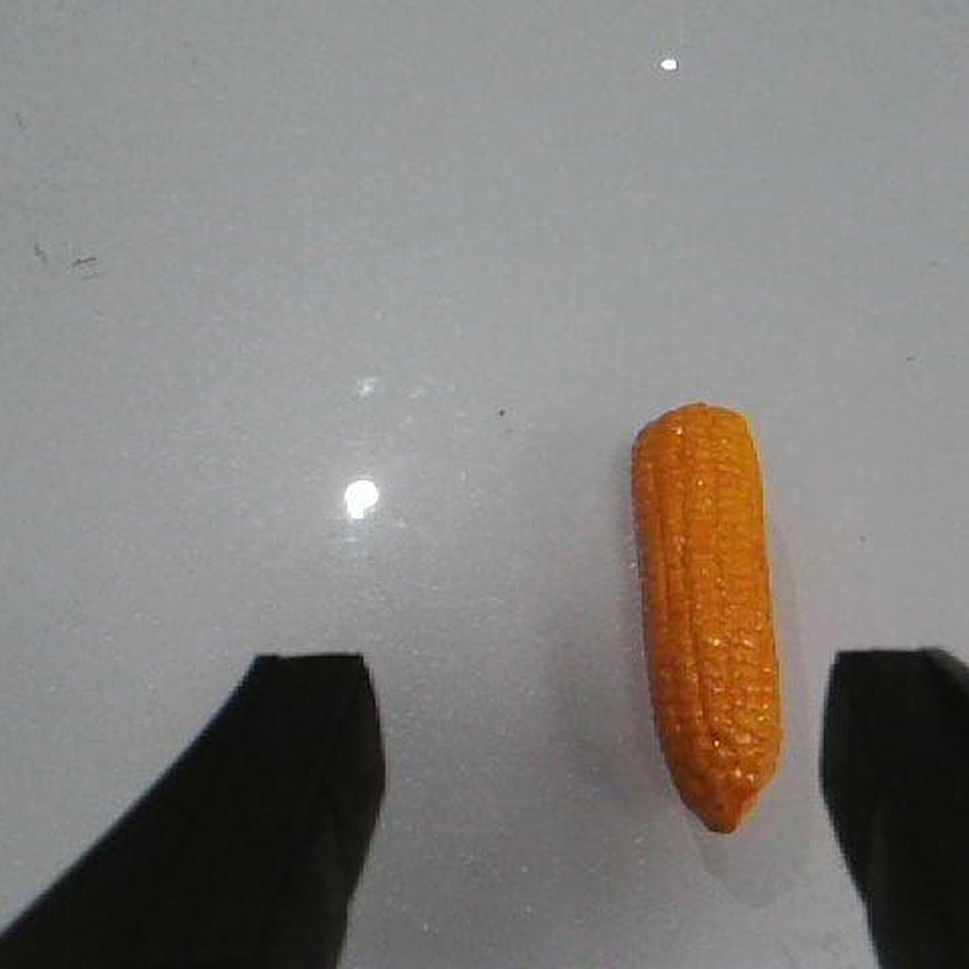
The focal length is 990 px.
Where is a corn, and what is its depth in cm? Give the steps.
Pixel: (697, 483)
Edge pixels: (689, 406), (727, 831)
Apparent span = √((727 − 689)² + (831 − 406)²) = 427 px
True span ≈ 13.3 cm
Distance from the camera = focal length × true span ÷ apparent span = 990 × 13.3 ÷ 427 = 30.8 cm
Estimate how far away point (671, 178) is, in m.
0.45
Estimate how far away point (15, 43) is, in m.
0.51
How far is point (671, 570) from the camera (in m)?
0.31
